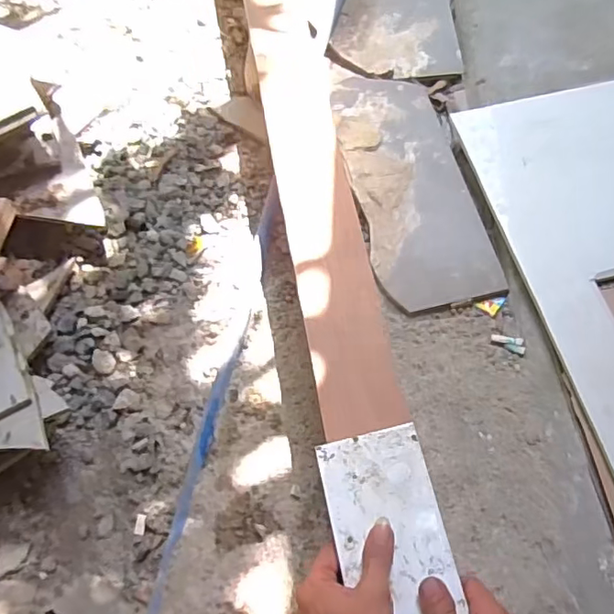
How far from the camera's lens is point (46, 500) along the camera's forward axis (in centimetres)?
73.2

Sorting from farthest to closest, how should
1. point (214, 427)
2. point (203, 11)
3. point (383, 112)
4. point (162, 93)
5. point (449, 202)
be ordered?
point (203, 11) > point (162, 93) > point (383, 112) > point (449, 202) > point (214, 427)

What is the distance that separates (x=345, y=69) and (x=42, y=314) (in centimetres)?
63.2

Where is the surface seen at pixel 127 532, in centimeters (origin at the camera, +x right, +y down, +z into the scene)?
(-19.7, 26.1, 69.3)

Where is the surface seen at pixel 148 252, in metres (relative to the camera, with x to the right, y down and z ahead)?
(-0.223, -0.081, 0.890)

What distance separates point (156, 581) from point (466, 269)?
1.770 feet

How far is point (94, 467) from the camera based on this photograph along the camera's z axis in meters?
0.740

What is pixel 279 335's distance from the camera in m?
0.766

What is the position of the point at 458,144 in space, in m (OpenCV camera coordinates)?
(0.248, -0.261, 0.870)

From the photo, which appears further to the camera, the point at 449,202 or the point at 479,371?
the point at 449,202

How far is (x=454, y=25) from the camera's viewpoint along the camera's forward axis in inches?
40.78

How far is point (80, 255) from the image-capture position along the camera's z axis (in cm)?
90.2

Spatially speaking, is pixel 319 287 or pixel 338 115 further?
pixel 338 115

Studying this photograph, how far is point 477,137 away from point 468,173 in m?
0.056

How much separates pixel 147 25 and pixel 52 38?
17.0cm

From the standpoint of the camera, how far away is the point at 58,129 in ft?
2.978

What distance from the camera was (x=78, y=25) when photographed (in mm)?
1192

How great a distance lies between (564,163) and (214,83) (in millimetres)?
639

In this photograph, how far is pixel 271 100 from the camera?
0.797 metres

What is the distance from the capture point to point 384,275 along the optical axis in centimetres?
78.0

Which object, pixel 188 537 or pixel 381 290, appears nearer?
pixel 188 537

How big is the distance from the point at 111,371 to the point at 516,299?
552 millimetres

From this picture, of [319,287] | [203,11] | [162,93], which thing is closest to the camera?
[319,287]
